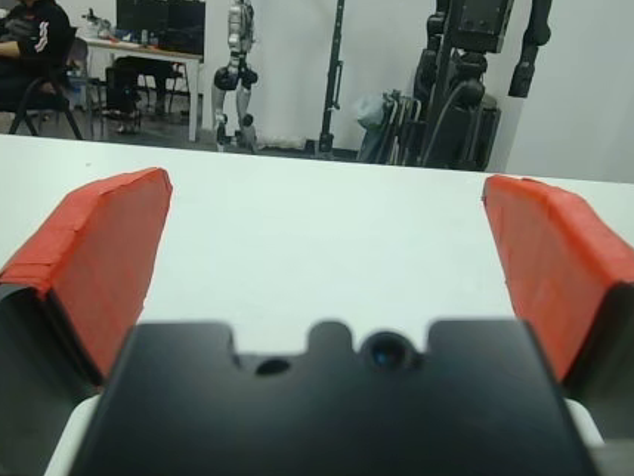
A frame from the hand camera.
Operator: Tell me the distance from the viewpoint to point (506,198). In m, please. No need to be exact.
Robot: 0.12 meters
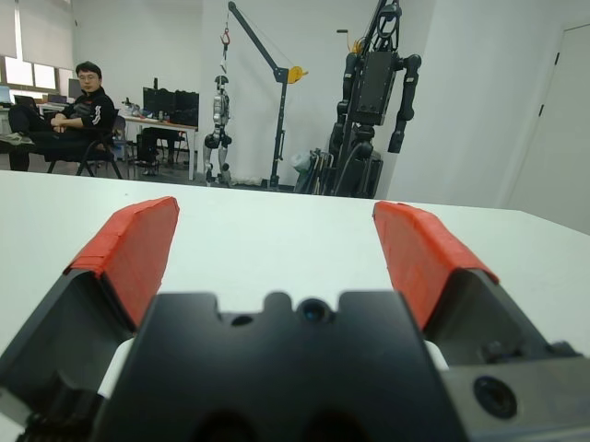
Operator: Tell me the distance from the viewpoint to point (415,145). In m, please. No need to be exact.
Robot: 2.26 meters
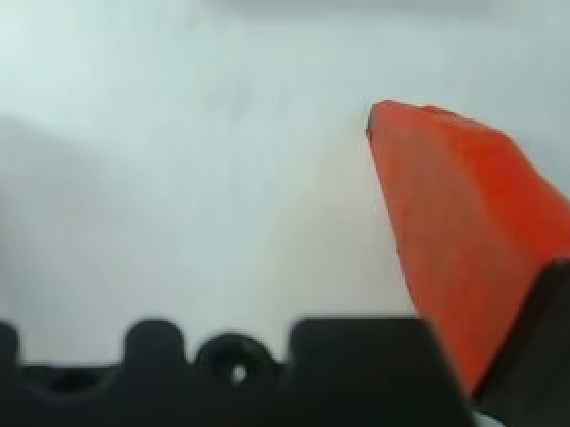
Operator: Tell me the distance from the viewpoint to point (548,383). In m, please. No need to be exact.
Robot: 0.08 meters
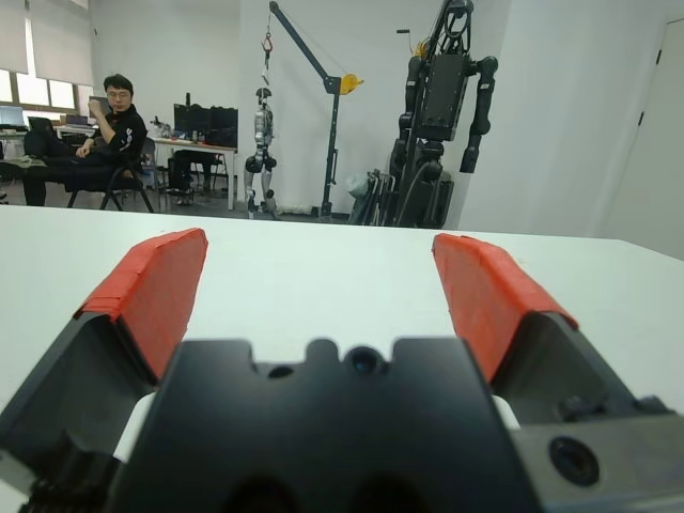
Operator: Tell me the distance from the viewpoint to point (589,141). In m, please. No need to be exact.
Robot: 2.15 meters
